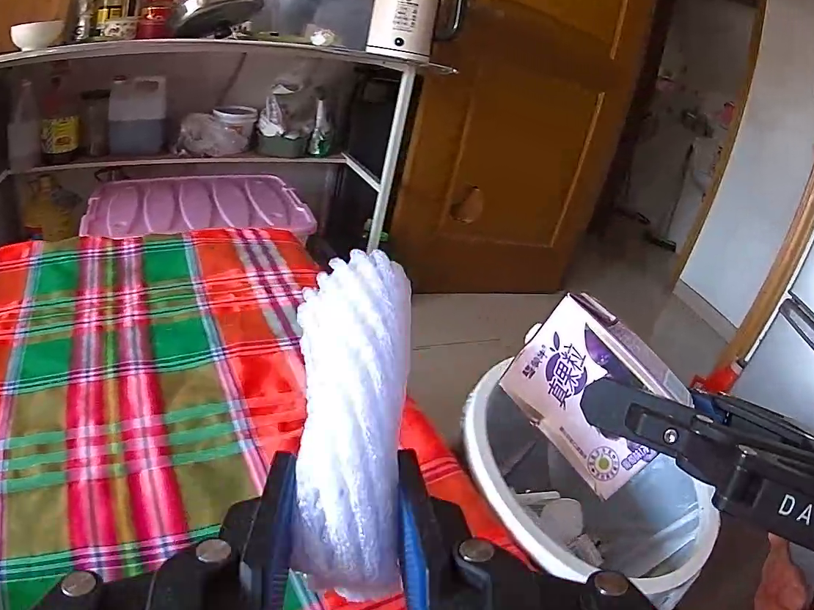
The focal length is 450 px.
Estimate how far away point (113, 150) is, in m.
1.015
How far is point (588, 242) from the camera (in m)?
2.310
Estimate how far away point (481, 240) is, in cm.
139.5
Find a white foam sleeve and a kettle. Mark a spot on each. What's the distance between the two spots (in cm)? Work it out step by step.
White foam sleeve: pixel (354, 321), depth ≈ 13.2 cm
Kettle: pixel (403, 26), depth ≈ 77.7 cm
Offset across the image ≈ 68.6 cm
Depth offset = 77.7 − 13.2 = 64.5 cm
Straight-line distance = √(offset across the image² + depth offset²) = √(68.6² + 64.5²) = 94.2 cm
